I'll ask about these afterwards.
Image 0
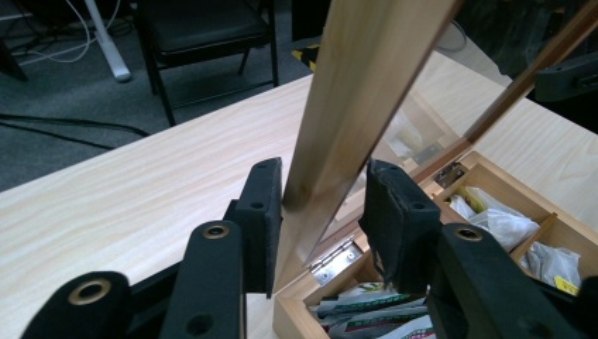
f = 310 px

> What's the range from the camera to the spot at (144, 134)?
48.4 inches, roughly.
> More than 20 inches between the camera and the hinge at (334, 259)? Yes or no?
No.
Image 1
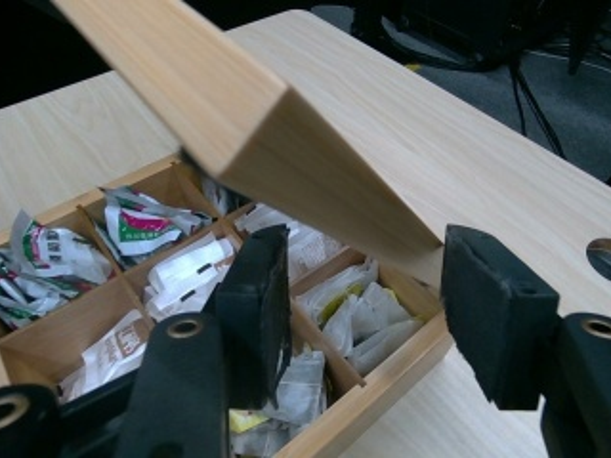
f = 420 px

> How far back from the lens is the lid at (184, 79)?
I'd say 1.9 inches.
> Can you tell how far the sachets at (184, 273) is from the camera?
That's 10.5 inches.
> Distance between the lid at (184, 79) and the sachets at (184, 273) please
Just about 9.1 inches.
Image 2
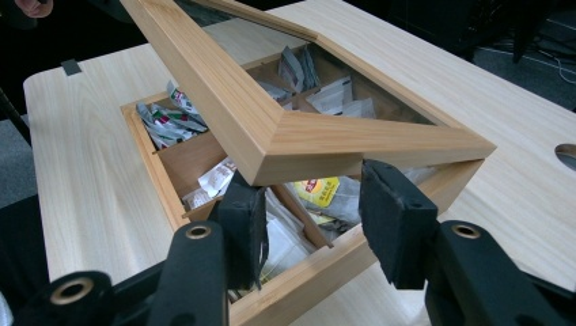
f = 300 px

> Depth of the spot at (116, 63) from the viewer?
It's 18.5 inches away.
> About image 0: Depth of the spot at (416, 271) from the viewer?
It's roughly 3.1 inches from the lens.
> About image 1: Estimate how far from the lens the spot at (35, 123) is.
18.3 inches.
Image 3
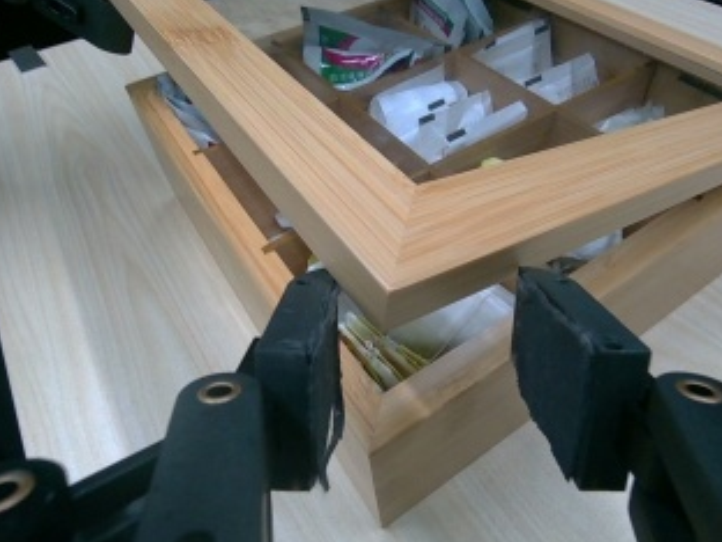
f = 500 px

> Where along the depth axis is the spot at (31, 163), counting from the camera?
Estimated at 13.8 inches.
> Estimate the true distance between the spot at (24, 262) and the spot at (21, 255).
I get 0.3 inches.
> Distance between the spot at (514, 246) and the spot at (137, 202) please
About 10.8 inches.
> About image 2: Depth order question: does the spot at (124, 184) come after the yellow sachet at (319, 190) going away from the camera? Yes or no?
Yes.
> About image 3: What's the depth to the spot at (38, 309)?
The spot at (38, 309) sits about 10.4 inches away.
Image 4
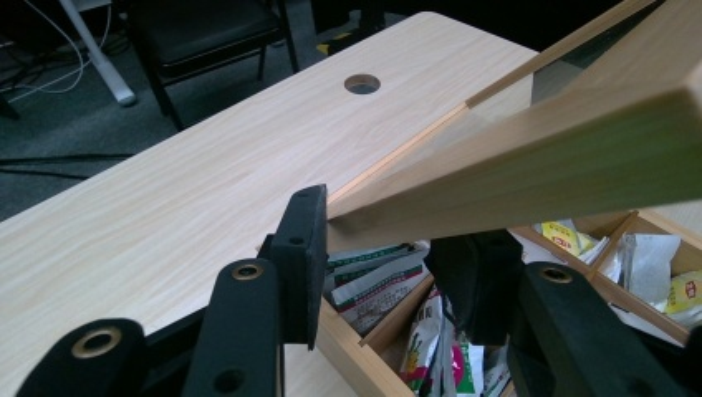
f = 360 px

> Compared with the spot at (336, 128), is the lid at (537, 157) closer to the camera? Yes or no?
Yes.
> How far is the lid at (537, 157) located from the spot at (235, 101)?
Just about 61.7 inches.
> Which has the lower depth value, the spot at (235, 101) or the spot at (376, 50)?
That would be the spot at (376, 50).
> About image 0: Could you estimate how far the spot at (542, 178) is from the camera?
Roughly 14.7 inches.
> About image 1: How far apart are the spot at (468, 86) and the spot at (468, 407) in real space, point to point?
Roughly 61.7 inches.
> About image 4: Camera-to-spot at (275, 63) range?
64.5 inches.
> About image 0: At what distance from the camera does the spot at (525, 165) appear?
Maybe 15.1 inches.
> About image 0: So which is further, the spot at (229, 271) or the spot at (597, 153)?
The spot at (597, 153) lies farther out.
